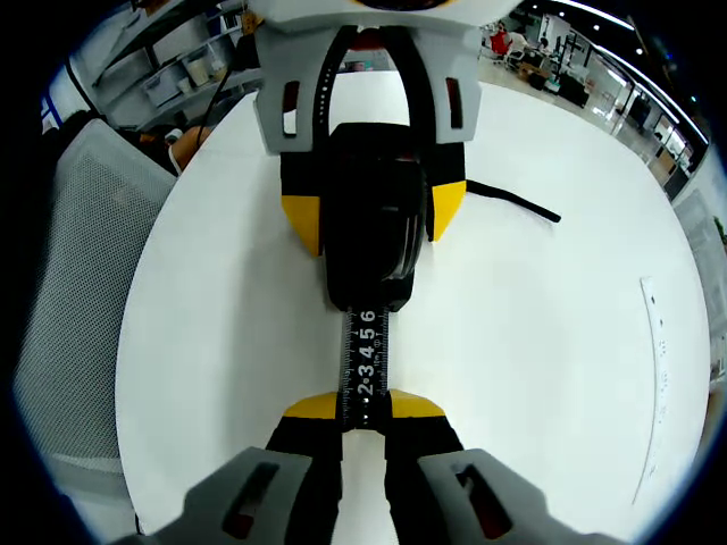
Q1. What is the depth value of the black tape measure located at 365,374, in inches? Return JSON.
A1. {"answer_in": 4.4}

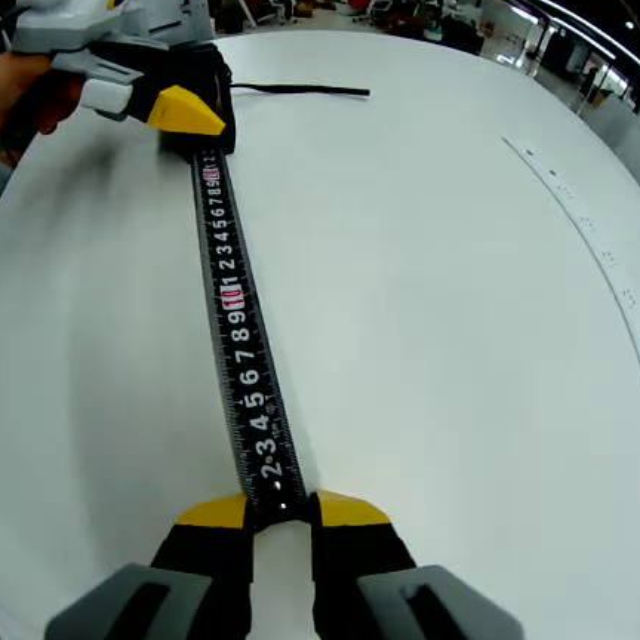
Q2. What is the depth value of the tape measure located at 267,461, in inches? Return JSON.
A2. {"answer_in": 4.3}

